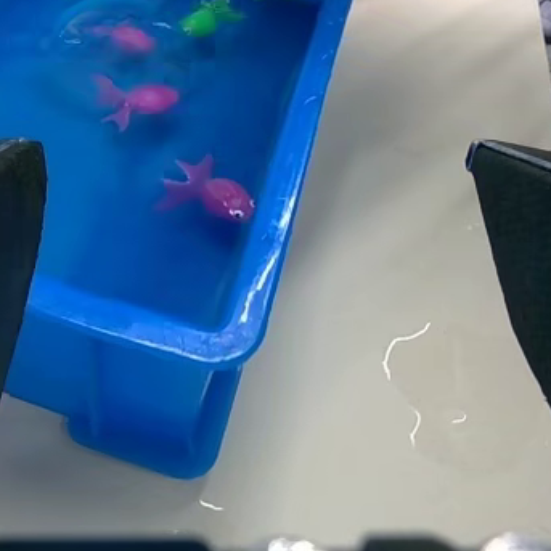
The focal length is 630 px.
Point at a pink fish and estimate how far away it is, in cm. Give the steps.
Location: (224, 198)
Edge pixels: (165, 179), (246, 191)
Size in the image = √((246 - 165)² + (191 - 179)²) = 82 px
Physical size ≈ 3.3 cm
Depth = focal length × physical size / size in the image = 630 × 3.3 / 82 = 25.4 cm
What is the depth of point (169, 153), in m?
0.27
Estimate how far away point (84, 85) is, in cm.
29.4
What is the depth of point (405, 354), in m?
0.24
